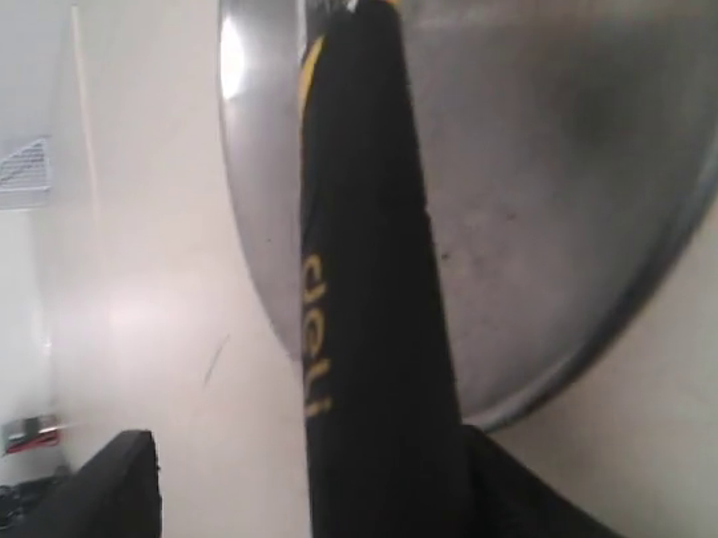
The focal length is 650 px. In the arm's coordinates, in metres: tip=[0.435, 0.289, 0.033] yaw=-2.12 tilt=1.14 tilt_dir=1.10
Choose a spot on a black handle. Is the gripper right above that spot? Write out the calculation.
Black handle: pixel (372, 334)
Spot straight below the gripper: (527, 411)
Error right in the picture: about 0.018 m, ignoring height (the point only appears left of the landing spot because of the viewpoint)
Error up in the picture: about 0.039 m
Picture right, in the arm's axes = (cos(yaw), sin(yaw)) = (cos(-2.12), sin(-2.12)) = (-0.522, -0.853)
Picture up, in the arm's axes = (-sin(yaw), cos(yaw)) = (0.853, -0.522)
Move = error right * picture right + error up * picture up = 0.018 * (-0.522, -0.853) + 0.039 * (0.853, -0.522) = (0.024, -0.036) m
New position = tip + move = (0.435, 0.289) + (0.024, -0.036) = (0.459, 0.253) m
Length of the move = sqrt(0.024^2 + (-0.036)^2) = 0.043 m
Lined up (within 0.02 m)? 0.043 >= 0.02, so no
